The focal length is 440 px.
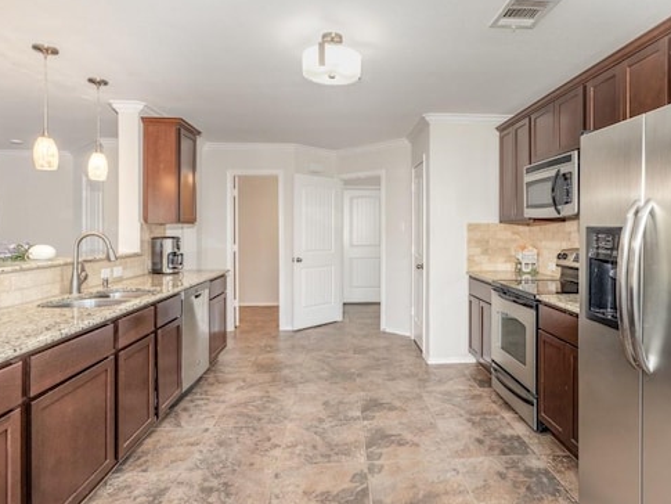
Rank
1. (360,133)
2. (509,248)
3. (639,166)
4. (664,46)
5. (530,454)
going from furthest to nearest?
1. (360,133)
2. (509,248)
3. (530,454)
4. (664,46)
5. (639,166)

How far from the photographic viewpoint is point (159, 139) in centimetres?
414

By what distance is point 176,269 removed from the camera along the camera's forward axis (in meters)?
4.36

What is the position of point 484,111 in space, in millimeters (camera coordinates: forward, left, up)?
(4072, -1437, 1350)

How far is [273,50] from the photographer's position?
2.74 meters

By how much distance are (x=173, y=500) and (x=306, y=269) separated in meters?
3.79

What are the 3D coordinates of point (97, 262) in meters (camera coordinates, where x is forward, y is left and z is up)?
(3.42, 1.75, -0.07)

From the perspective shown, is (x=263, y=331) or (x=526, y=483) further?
(x=263, y=331)

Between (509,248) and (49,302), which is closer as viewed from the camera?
(49,302)

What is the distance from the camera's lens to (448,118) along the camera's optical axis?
422cm

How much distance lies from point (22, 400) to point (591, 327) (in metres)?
2.23

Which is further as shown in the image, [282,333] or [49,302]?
[282,333]

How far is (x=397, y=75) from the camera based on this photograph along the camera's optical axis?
123 inches

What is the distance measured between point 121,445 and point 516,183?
11.5ft

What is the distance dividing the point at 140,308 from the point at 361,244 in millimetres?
5451

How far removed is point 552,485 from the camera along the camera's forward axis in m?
2.24

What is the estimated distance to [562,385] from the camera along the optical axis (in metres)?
2.44

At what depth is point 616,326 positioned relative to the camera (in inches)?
64.5

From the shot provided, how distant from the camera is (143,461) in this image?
2644mm

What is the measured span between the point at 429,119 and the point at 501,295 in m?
1.93

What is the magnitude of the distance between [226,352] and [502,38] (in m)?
3.99

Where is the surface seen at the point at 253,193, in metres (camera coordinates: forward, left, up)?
(7.61, 1.37, 1.02)

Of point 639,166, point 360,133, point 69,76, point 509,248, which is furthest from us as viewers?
point 360,133
